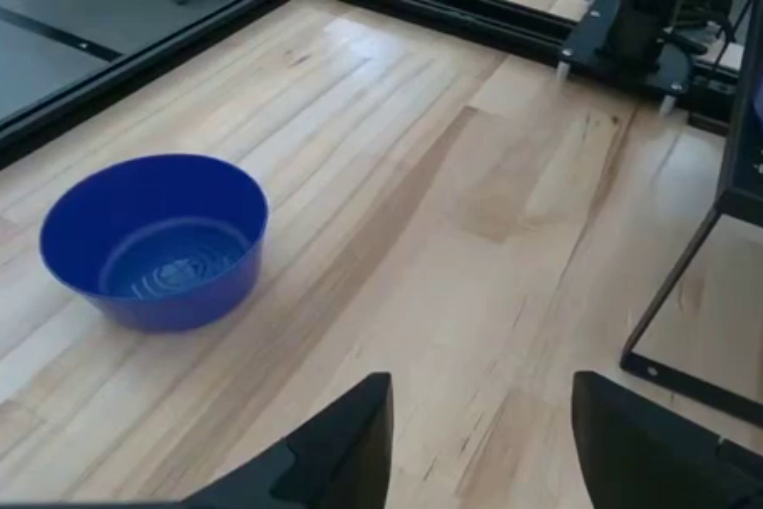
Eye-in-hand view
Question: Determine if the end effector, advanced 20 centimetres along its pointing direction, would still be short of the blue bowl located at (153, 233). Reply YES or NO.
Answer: YES

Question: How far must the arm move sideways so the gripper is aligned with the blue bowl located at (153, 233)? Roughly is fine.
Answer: 20 centimetres left

